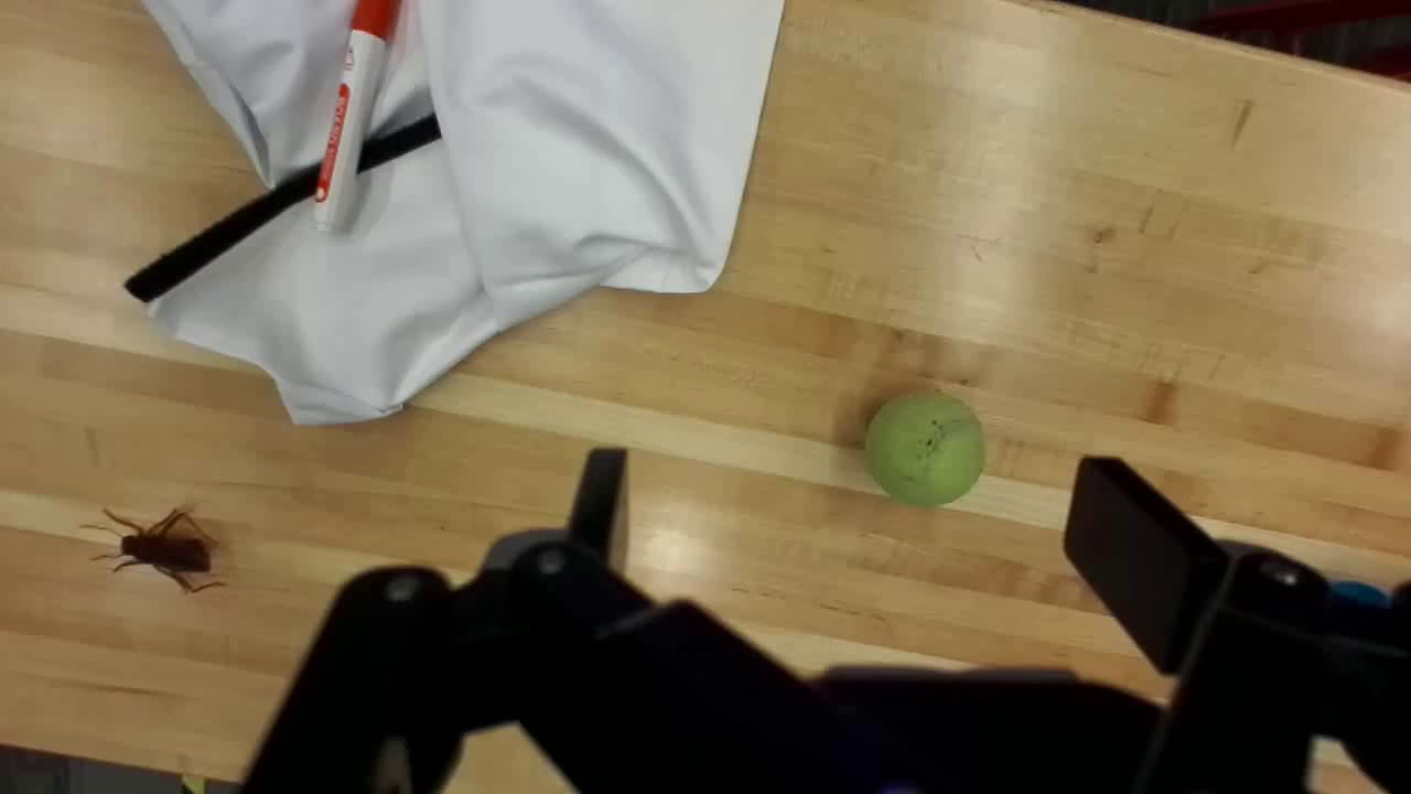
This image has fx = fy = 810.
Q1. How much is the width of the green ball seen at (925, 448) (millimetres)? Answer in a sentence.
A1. The green ball seen at (925, 448) measures 65 millimeters across.

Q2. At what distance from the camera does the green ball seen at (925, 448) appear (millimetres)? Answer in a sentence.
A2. Relative to the camera, the green ball seen at (925, 448) sits at a depth of 434 millimeters.

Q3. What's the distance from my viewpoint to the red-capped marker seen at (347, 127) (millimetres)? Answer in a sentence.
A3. The image puts the red-capped marker seen at (347, 127) at a depth of 401 millimeters.

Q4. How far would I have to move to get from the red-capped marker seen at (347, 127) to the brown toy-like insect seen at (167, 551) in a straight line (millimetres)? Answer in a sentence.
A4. The distance separating the red-capped marker seen at (347, 127) and the brown toy-like insect seen at (167, 551) is roughly 285 millimeters.

